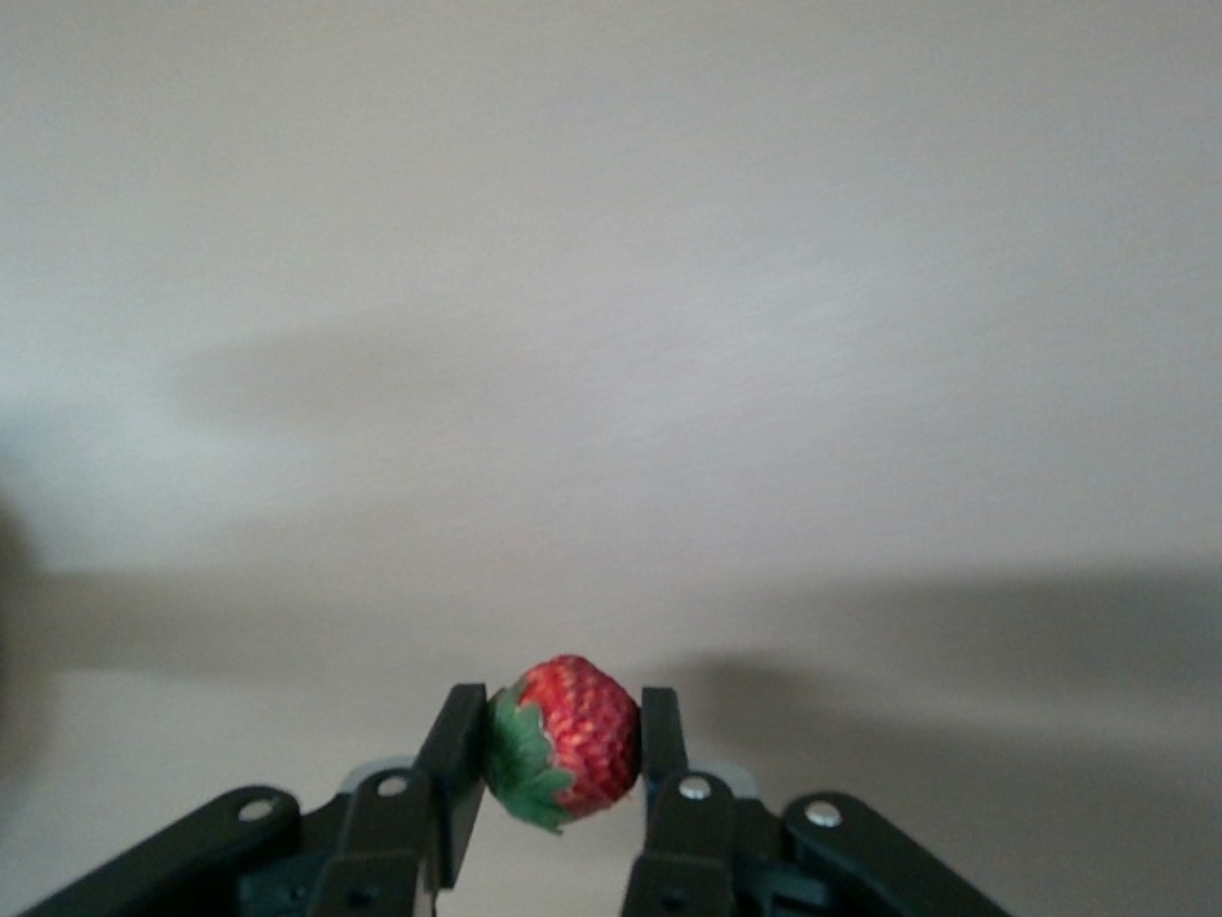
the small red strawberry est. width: 32 mm
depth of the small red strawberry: 139 mm
